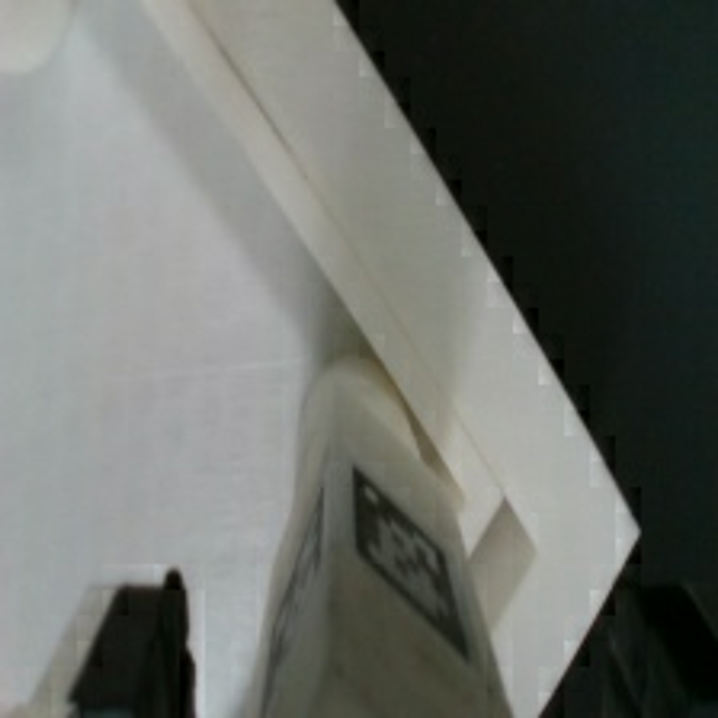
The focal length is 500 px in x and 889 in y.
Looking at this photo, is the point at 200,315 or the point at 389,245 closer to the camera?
the point at 389,245

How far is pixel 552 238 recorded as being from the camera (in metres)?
0.149

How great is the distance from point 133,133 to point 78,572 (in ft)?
0.243

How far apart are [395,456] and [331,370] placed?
0.039m

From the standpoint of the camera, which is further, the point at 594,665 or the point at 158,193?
the point at 594,665

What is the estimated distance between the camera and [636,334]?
0.155 m

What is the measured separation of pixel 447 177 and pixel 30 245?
0.114 meters

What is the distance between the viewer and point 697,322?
6.14 inches

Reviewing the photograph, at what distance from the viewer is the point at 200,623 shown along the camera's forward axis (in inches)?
6.08

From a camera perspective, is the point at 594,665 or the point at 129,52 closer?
the point at 129,52

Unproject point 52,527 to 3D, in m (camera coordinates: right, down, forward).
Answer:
(-0.090, 0.028, 0.147)

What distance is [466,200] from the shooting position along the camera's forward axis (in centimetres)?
14.5

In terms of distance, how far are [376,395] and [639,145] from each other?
0.291 feet

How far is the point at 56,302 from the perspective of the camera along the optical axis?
0.139 metres

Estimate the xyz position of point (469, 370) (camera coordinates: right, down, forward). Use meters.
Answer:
(0.025, 0.002, 0.122)

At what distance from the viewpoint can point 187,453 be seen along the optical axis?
14.7 cm

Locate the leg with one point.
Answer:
[402,572]

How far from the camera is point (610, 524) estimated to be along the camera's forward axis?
0.131 metres
